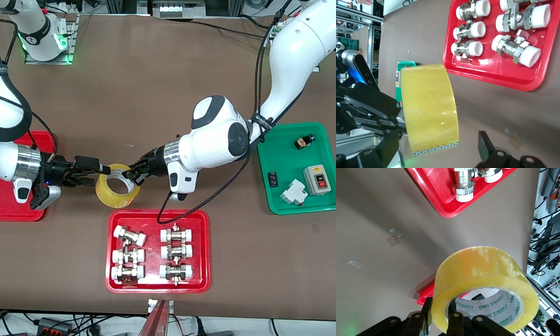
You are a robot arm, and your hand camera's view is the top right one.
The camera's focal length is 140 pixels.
how wide is the roll at (429, 112), more than 3 cm? Reply YES or NO. YES
Say the depth of the roll at (429, 112). (Unit: cm) 16.8 cm
The roll at (429, 112) — how long is it? (Unit: cm) 12.3 cm
